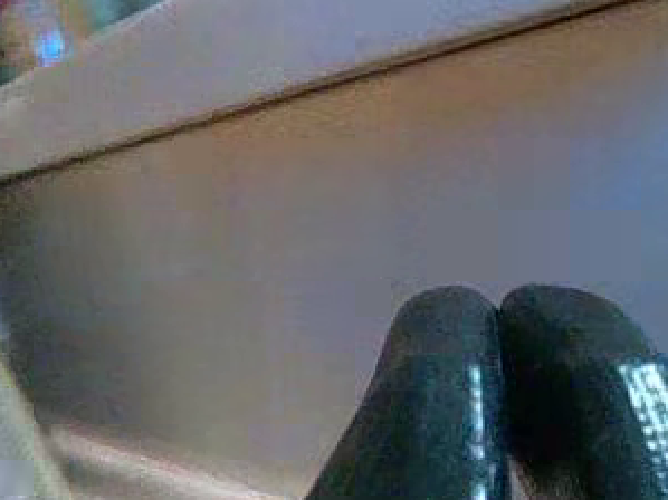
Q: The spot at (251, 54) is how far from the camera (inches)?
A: Its depth is about 10.1 inches.
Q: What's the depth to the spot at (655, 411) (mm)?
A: It's roughly 68 millimeters from the lens.
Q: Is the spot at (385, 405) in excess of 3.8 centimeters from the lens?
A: yes
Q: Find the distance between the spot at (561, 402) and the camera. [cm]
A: Somewhere near 7.5 centimeters.
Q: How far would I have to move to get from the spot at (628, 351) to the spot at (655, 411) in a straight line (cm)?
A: Straight line: 0.8 centimeters.
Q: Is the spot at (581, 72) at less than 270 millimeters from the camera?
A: yes
